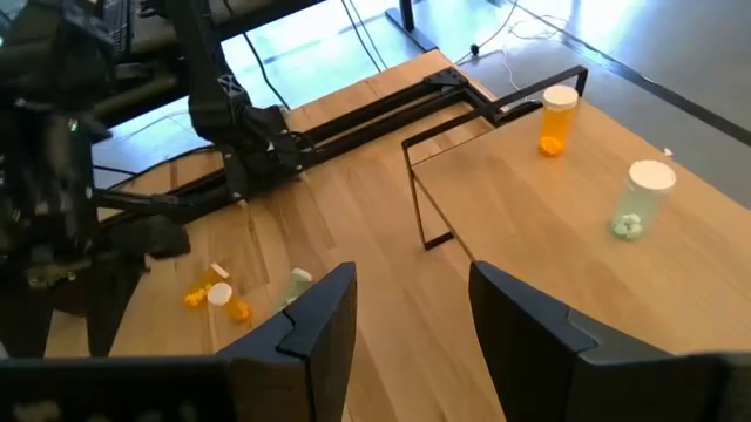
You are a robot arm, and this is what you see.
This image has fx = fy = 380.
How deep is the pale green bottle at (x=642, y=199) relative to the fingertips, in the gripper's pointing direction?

~147 mm

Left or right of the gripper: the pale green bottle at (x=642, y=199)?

right

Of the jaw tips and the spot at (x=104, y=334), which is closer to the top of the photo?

the jaw tips

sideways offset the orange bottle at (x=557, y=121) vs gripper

right: 140 mm

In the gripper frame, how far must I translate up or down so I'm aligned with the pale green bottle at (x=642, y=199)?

down: 27 mm

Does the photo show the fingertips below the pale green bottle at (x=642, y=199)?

yes

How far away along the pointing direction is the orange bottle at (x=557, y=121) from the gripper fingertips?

~238 mm

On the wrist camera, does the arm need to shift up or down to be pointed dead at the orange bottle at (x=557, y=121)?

up

